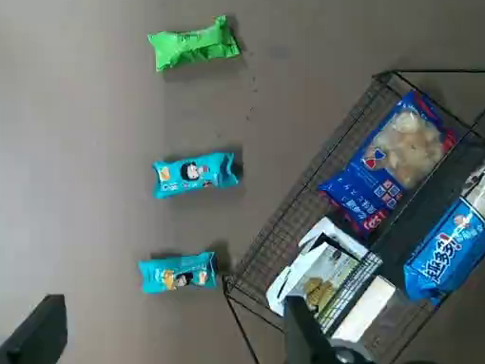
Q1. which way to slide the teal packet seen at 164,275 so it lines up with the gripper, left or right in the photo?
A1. right

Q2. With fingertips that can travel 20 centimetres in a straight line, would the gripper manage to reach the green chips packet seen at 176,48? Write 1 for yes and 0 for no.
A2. 0

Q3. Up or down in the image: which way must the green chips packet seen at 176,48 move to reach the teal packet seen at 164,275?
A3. down

